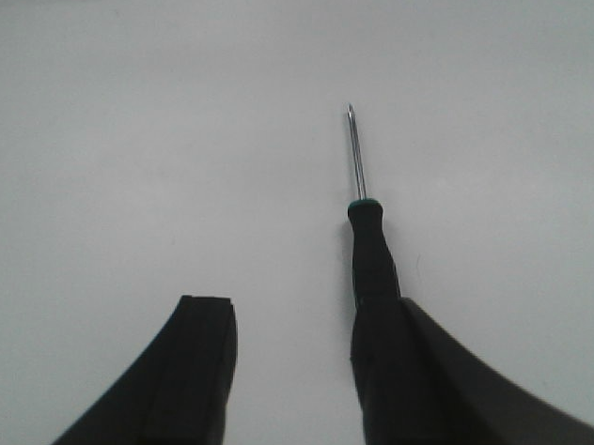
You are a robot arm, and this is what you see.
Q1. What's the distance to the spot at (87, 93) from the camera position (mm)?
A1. In camera coordinates, the spot at (87, 93) has a depth of 418mm.

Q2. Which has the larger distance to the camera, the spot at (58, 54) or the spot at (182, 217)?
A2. Of the spot at (58, 54) and the spot at (182, 217), the one farther from the camera is the spot at (58, 54).

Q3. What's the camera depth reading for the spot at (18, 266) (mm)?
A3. The spot at (18, 266) appears at a camera distance of 349mm.

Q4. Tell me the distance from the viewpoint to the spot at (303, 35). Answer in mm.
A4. The scene depth at the spot at (303, 35) is 417mm.

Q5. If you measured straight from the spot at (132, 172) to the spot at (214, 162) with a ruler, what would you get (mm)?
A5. The Euclidean distance from the spot at (132, 172) to the spot at (214, 162) measures 68mm.

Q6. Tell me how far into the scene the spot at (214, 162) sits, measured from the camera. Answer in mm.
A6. From where the picture was taken, the spot at (214, 162) is about 369mm away.

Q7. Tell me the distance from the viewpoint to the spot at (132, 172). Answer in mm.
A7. The camera sees the spot at (132, 172) at a depth of 374mm.

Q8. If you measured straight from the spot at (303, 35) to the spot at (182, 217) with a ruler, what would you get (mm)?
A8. Measured in 3D, the distance from the spot at (303, 35) to the spot at (182, 217) is 201mm.

